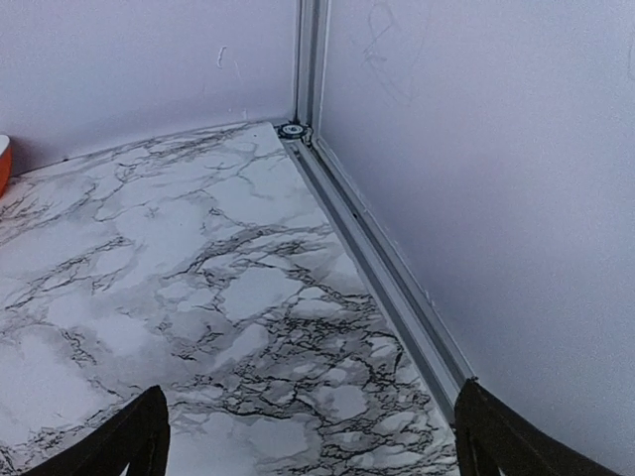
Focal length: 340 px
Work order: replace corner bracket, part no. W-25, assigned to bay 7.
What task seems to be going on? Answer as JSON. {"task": null, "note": "no clear task visible"}
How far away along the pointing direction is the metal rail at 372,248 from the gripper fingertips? 19.7 cm
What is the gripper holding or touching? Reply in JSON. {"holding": null, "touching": null}
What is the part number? W-25
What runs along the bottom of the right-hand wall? A grey metal rail runs along the bottom of the right-hand wall.
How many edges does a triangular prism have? Nine edges
